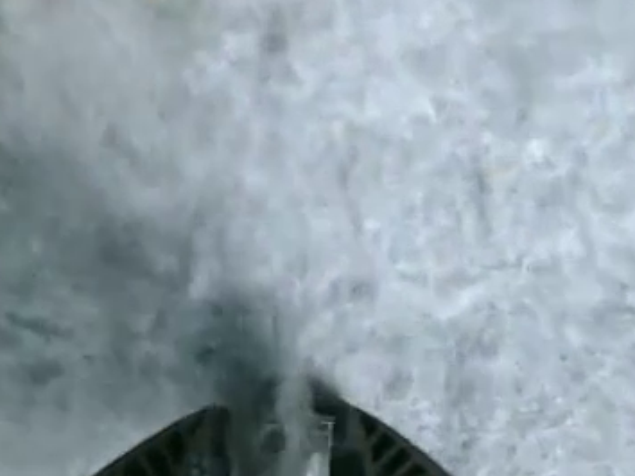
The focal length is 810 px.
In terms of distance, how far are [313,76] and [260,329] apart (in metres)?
0.043

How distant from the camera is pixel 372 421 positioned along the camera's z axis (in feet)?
0.386

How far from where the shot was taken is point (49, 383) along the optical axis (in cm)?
13.6

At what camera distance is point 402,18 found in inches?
5.29

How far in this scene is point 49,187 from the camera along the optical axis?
134 millimetres

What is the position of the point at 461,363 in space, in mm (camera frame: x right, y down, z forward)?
(24, 21, 137)

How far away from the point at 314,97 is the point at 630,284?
0.200 ft

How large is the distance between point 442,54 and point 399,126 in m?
0.013

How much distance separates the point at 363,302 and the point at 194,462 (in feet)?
0.140

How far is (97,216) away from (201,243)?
1.8cm

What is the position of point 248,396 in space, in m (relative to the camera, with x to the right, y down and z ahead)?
(-0.012, 0.027, 0.136)

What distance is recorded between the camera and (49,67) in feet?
0.438

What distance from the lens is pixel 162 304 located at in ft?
0.444

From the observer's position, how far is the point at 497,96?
13.5cm

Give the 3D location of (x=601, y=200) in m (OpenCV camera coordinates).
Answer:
(0.047, -0.006, 0.136)

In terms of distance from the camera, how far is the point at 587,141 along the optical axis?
136mm

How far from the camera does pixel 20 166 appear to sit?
0.134 metres

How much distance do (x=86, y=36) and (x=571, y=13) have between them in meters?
0.079
